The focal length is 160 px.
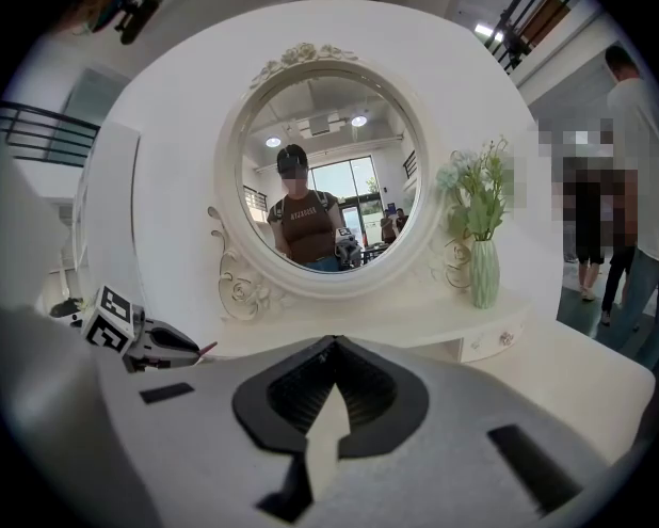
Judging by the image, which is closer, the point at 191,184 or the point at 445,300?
the point at 445,300

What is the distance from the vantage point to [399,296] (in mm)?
328

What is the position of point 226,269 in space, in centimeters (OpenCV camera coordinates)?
(-26.3, 1.5, 37.4)

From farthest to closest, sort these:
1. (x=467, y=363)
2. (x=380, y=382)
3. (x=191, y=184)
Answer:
(x=191, y=184)
(x=467, y=363)
(x=380, y=382)

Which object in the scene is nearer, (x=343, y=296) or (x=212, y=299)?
(x=343, y=296)

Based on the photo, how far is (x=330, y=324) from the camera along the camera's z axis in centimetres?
34.0

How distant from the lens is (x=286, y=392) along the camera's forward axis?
0.201 ft

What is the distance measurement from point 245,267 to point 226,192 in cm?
18.9

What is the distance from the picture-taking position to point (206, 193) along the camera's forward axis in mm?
353

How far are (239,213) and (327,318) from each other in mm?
325

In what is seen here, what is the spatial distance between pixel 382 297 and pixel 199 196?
542 mm

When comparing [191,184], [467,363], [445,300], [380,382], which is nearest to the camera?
[380,382]

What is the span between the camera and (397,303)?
33.1 centimetres

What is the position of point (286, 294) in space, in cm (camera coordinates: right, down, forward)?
(-9.9, 7.1, 36.2)

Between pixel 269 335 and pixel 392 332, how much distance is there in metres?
0.26

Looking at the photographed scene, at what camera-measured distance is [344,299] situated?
0.34 metres

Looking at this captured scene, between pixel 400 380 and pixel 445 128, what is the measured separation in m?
0.45

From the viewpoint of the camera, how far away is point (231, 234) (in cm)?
34.3

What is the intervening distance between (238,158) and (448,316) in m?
0.61

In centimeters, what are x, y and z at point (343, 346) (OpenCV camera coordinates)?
(0.8, 4.9, 9.1)

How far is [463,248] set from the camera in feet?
0.90

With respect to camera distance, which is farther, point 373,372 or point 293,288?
point 293,288

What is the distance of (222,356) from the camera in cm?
26.2
